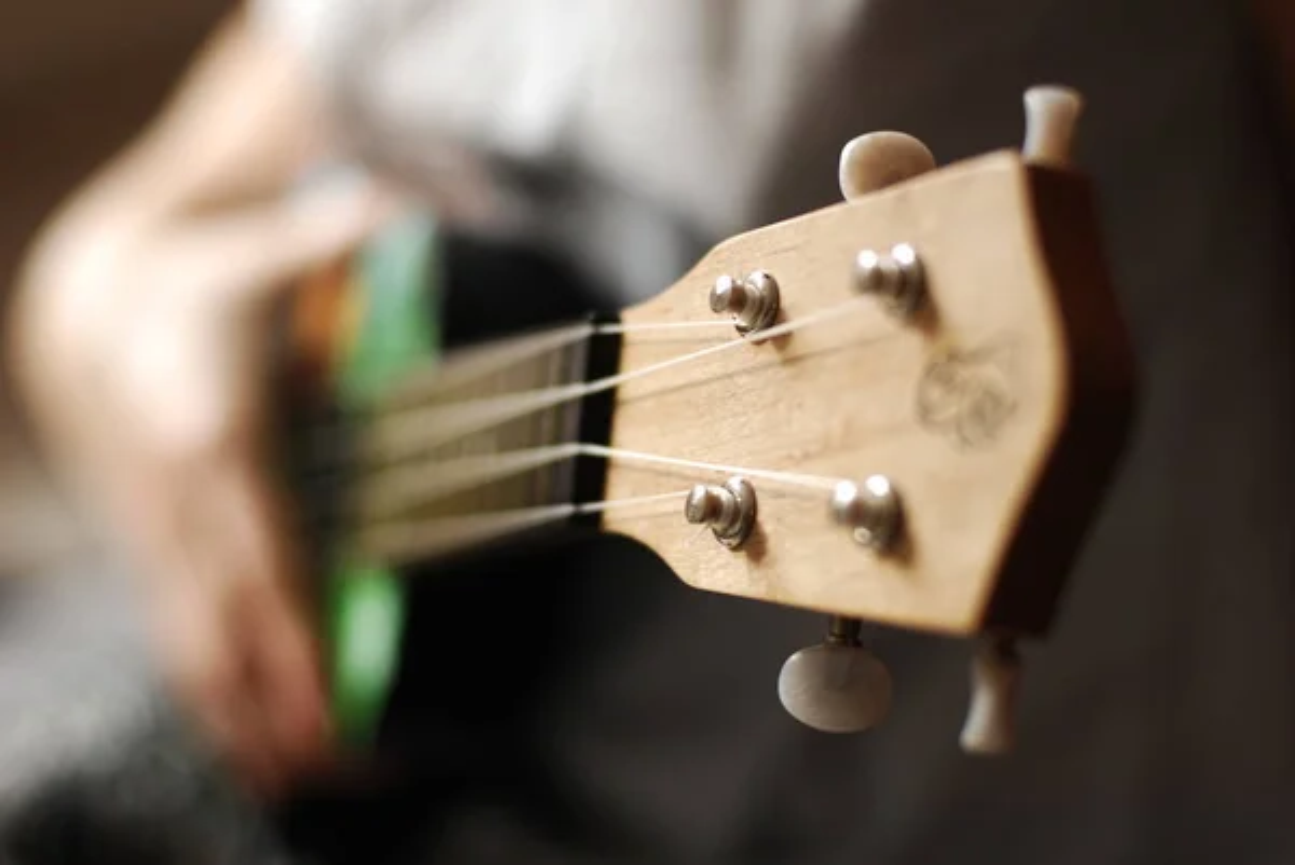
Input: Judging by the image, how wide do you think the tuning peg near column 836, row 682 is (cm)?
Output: 1.7 cm
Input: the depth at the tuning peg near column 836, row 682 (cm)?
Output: 31.0 cm
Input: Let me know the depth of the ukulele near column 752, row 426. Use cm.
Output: 32.1 cm
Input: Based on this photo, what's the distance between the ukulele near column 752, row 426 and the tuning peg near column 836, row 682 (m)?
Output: 0.042 m
